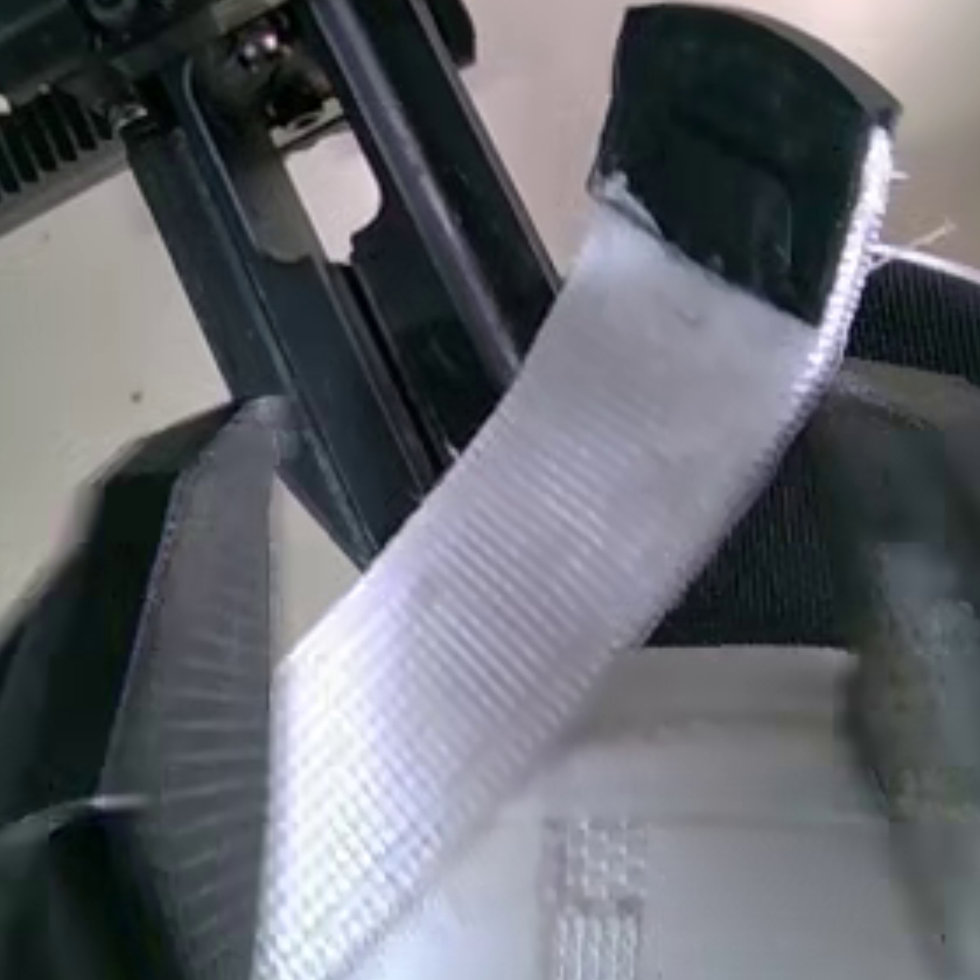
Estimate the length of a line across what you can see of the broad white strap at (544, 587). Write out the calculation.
Real size ≈ 1.7 cm
Edge pixels: (423, 505), (631, 646)
Size in pixels = √((631 − 423)² + (646 − 505)²) = 251 px
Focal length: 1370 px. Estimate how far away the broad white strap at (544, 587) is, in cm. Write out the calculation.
Depth = focal length × real size / size in pixels = 1370 × 1.7 / 251 = 9.3 cm
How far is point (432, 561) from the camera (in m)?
0.10
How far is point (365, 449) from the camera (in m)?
0.11
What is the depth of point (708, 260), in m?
0.10
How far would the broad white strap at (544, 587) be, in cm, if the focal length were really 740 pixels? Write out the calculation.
Depth = focal length × real size / size in pixels = 740 × 1.7 / 251 = 5.0 cm
